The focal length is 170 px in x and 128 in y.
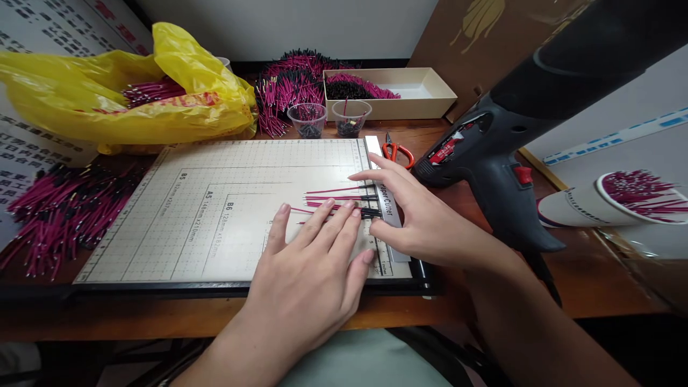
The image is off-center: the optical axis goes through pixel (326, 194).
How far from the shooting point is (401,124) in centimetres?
34.2

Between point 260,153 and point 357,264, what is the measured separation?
0.224m

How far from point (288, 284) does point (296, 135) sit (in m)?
0.315

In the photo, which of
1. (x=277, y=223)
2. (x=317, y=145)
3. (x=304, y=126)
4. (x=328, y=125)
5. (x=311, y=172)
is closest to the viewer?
(x=277, y=223)

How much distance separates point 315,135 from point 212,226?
242mm

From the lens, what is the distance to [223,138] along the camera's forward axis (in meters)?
0.291

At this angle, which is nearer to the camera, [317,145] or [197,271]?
[197,271]

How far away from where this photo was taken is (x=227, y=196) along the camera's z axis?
0.677 ft

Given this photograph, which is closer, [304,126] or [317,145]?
[317,145]

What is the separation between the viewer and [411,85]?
41.1 centimetres

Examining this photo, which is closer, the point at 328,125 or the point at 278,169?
the point at 278,169

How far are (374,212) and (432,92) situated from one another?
0.407 metres

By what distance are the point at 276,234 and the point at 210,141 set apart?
23.6cm

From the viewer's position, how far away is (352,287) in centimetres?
13.2

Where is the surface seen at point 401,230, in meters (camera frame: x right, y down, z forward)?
(0.061, 0.039, 0.137)

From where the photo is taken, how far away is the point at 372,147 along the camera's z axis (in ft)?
0.776

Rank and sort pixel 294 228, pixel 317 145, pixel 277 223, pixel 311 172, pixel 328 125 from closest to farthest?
pixel 277 223 < pixel 294 228 < pixel 311 172 < pixel 317 145 < pixel 328 125

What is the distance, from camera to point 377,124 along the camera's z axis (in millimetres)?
342

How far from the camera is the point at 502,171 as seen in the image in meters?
0.169

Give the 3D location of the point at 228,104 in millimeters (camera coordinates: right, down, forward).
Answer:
(-126, -154, 215)

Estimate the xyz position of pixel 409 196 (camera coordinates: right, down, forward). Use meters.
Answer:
(0.070, 0.002, 0.142)

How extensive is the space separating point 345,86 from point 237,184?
0.321 meters

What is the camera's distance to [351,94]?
332 millimetres
